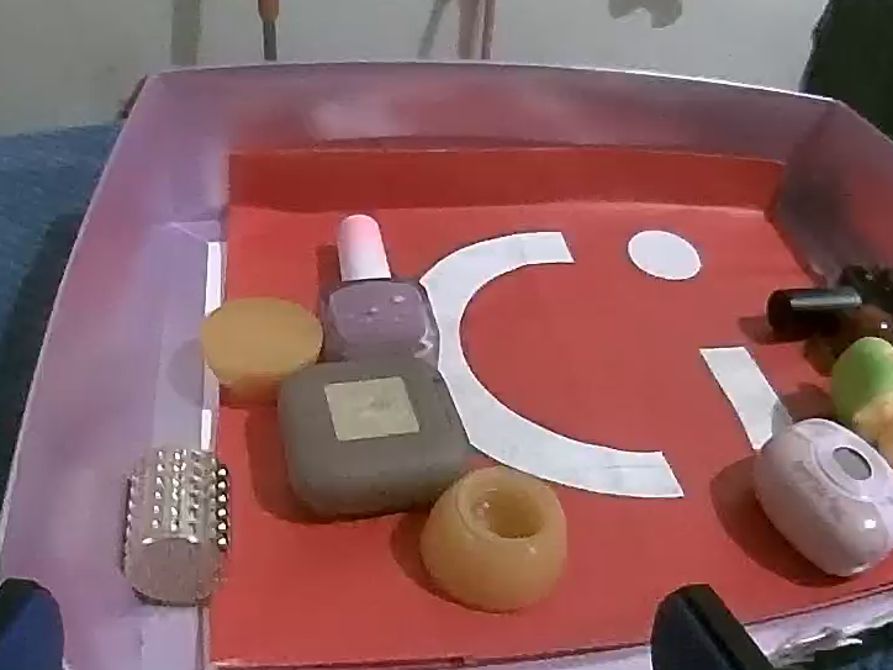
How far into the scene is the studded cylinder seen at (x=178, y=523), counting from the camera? 16.4 cm
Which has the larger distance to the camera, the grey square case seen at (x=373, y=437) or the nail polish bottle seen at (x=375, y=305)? The nail polish bottle
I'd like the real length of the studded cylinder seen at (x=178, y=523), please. 3.8 cm
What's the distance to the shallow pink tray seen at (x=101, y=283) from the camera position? 19.0 cm
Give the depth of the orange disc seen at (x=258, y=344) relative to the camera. 22.7 cm
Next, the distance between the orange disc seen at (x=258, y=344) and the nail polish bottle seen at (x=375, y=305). 3.9 cm
